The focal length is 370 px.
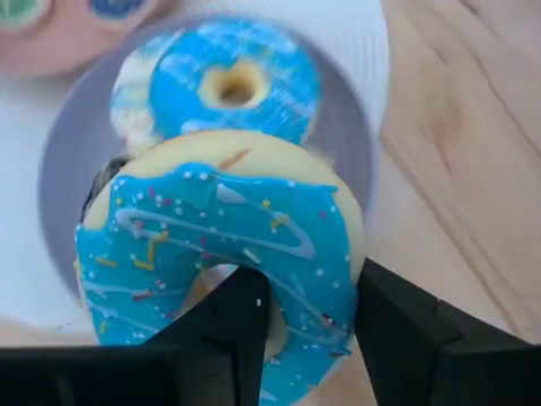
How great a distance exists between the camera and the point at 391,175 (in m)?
0.216

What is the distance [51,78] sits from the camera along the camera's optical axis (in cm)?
26.6

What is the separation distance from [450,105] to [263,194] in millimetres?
189

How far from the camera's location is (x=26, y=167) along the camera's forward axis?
252mm

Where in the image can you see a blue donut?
(221,265)

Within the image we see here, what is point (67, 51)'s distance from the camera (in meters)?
0.256

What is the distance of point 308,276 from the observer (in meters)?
0.084

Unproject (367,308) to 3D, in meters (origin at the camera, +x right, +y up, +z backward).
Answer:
(0.023, -0.025, -0.087)

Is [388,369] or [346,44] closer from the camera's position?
[388,369]

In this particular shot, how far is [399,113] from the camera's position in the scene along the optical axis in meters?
0.224

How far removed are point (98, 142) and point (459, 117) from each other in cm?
22.6

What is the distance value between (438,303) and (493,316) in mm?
149

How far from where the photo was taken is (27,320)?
0.738 feet

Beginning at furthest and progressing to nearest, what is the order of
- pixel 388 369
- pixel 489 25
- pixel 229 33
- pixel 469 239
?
pixel 489 25 > pixel 469 239 > pixel 229 33 > pixel 388 369

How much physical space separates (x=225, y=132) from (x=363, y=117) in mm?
133

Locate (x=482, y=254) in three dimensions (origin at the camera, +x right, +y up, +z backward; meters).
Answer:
(0.116, -0.028, -0.198)

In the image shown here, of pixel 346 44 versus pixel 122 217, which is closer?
pixel 122 217

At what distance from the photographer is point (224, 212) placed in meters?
0.080
